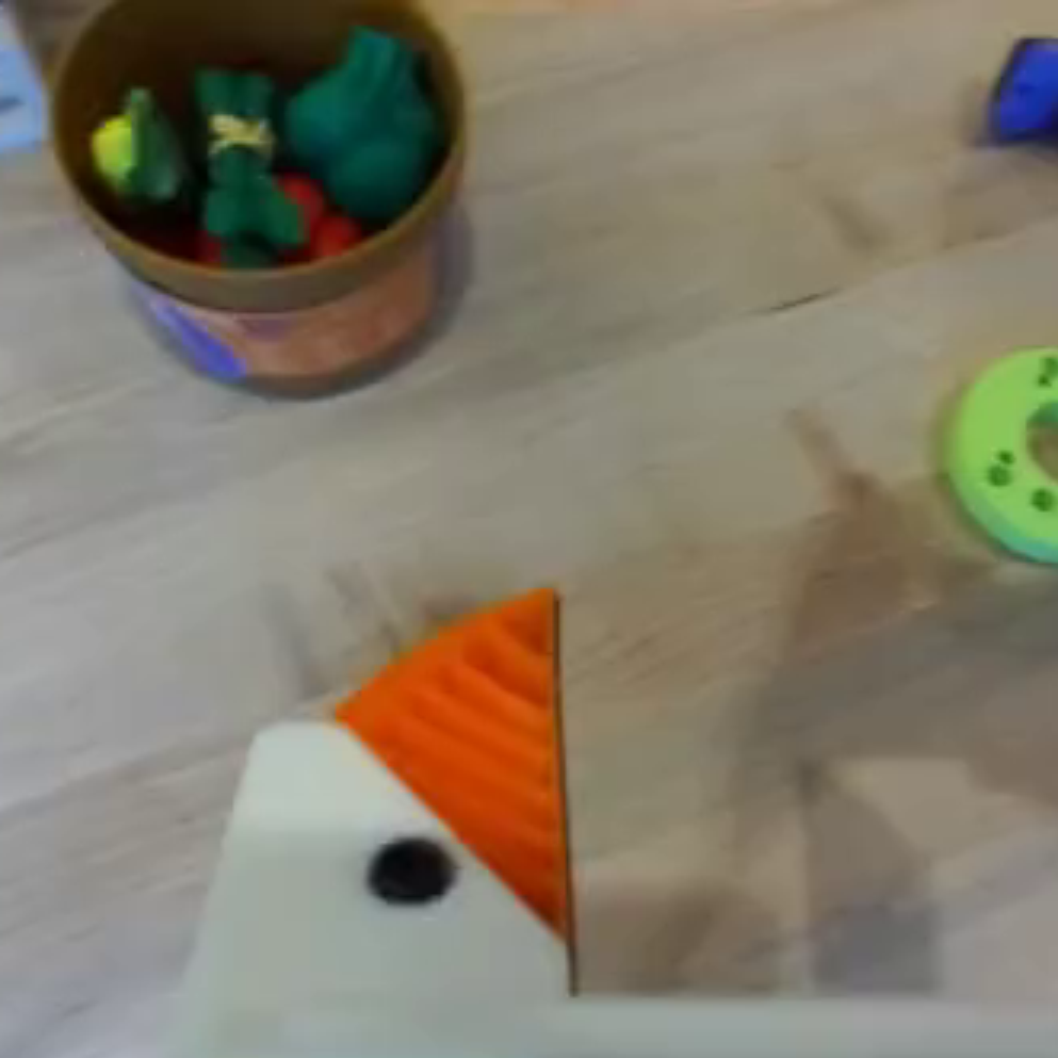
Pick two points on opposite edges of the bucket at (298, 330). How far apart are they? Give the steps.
True size ≈ 12.5 cm
Opposite edges: (75, 199), (452, 199)
Size in pixels = 452 − 75 = 377 px
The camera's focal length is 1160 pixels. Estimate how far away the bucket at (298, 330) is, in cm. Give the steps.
Depth = focal length × true size / size in pixels = 1160 × 12.5 / 377 = 38.5 cm
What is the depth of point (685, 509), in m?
0.463
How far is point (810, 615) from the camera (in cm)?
45.1
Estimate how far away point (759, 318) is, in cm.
49.5
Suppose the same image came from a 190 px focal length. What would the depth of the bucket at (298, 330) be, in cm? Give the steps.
Depth = focal length × true size / size in pixels = 190 × 12.5 / 377 = 6.3 cm
